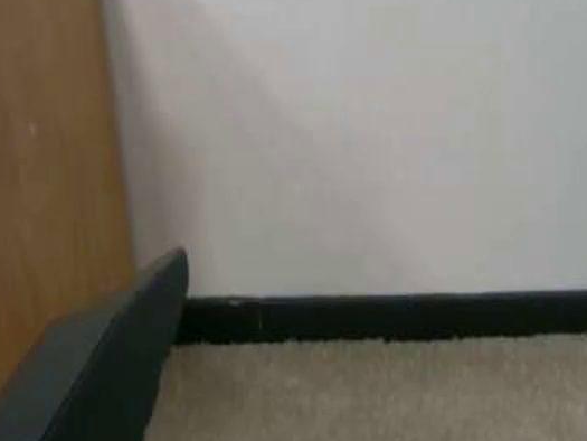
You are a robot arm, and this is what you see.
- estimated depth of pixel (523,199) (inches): 26.1
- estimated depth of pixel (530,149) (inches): 25.1
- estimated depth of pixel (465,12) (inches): 23.3
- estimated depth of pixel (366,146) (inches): 26.0
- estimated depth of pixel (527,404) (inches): 25.2
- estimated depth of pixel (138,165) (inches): 27.5
